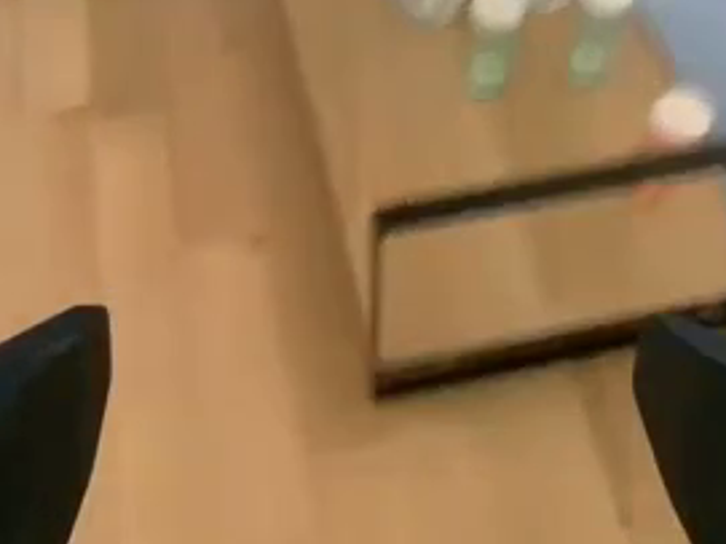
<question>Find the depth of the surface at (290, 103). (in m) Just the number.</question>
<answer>0.534</answer>
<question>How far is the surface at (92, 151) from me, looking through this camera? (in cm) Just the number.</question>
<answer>51.7</answer>
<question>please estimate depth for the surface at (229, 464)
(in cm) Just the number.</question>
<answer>43.5</answer>
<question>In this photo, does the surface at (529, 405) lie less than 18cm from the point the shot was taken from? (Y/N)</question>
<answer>N.</answer>
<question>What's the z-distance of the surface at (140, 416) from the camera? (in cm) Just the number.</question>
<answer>44.5</answer>
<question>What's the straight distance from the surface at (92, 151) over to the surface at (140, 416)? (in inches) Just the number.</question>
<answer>6.8</answer>
